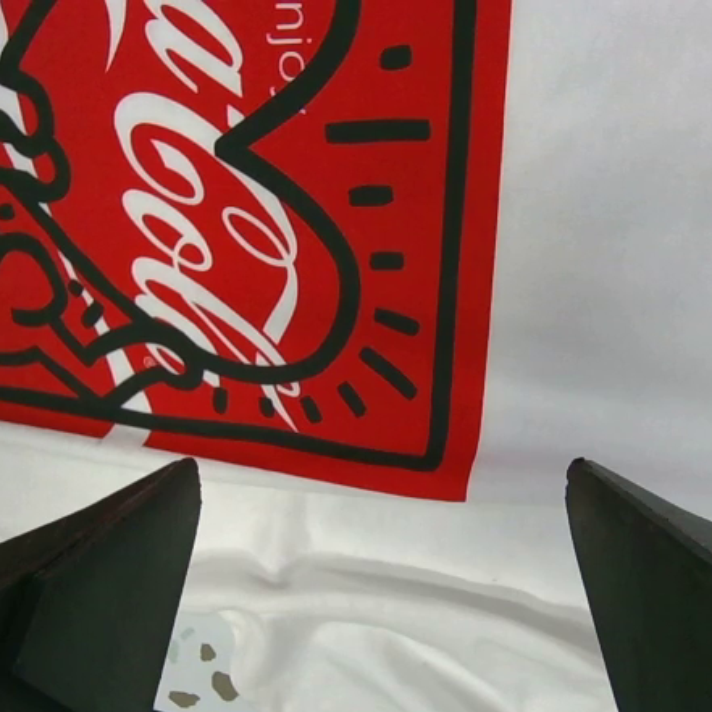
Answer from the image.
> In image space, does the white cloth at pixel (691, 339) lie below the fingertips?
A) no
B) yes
A
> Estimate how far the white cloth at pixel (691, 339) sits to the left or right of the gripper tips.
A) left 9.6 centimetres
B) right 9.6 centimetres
B
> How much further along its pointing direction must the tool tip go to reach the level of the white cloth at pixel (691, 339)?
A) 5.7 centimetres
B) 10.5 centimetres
A
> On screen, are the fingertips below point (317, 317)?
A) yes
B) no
A
